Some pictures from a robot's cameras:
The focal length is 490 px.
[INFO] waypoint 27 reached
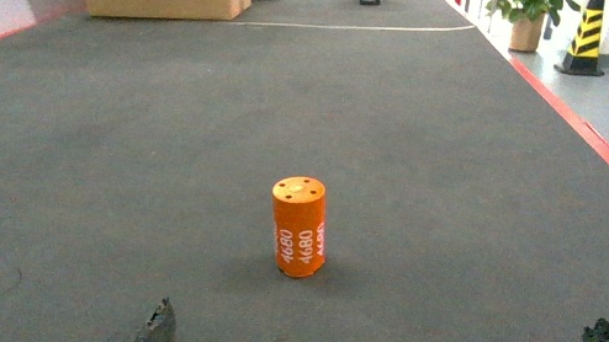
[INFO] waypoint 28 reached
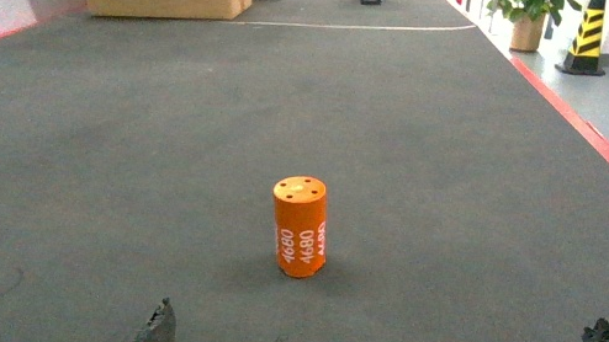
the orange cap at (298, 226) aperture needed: 4.4 cm
